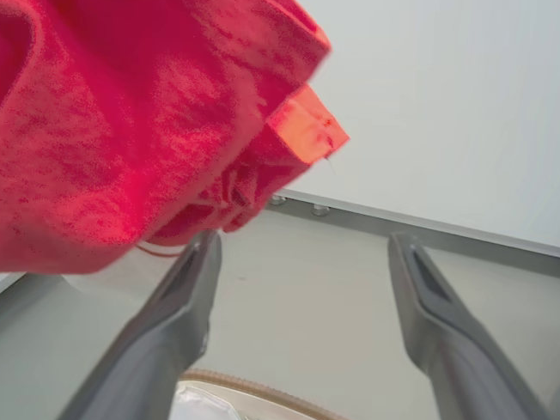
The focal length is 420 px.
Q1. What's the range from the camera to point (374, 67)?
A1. Approximately 62.5 cm.

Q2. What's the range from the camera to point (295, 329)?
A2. Approximately 64.5 cm.

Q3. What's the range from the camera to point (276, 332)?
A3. Approximately 64.1 cm.

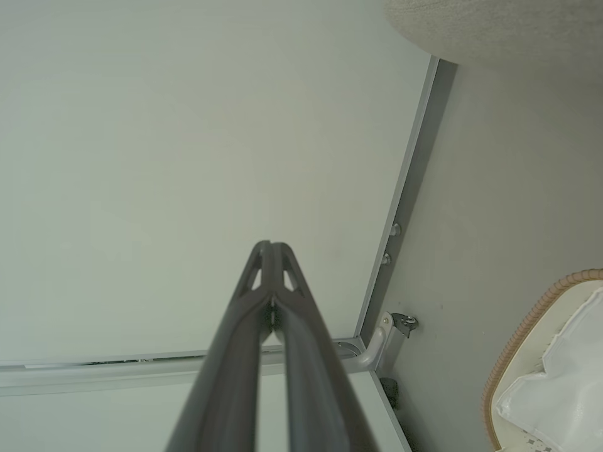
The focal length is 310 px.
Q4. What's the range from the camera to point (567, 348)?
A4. Approximately 35.9 cm.

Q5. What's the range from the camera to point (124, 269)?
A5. Approximately 68.6 cm.

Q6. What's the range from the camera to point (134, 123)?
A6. Approximately 54.2 cm.

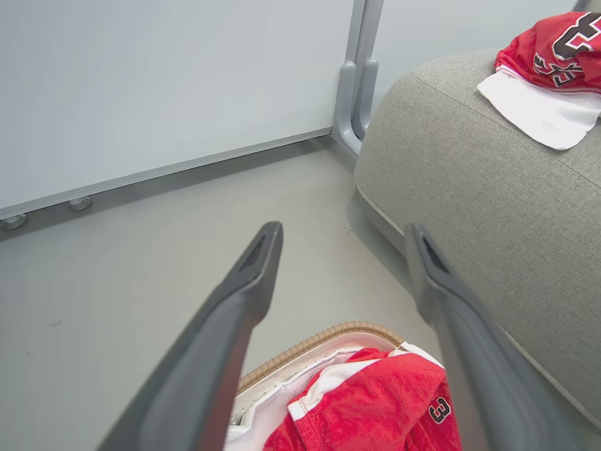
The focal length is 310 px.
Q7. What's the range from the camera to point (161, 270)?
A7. Approximately 47.4 cm.

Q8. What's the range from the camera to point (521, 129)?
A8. Approximately 30.3 cm.

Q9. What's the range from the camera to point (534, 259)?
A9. Approximately 29.9 cm.

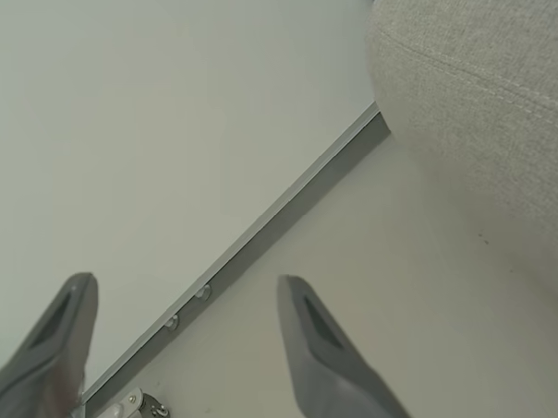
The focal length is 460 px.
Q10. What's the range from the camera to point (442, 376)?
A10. Approximately 51.8 cm.

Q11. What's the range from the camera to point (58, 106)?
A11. Approximately 57.7 cm.

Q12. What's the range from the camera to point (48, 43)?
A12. Approximately 54.0 cm.

